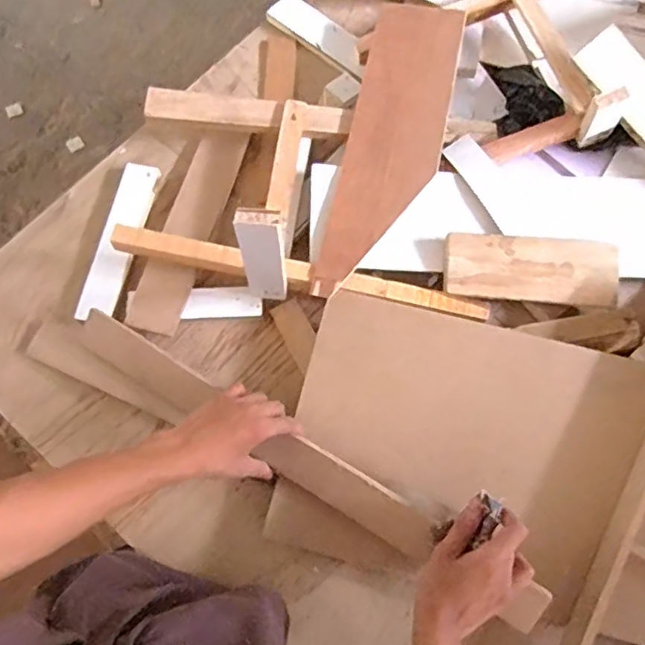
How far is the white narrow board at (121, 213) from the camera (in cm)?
79.8
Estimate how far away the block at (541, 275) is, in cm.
75.2
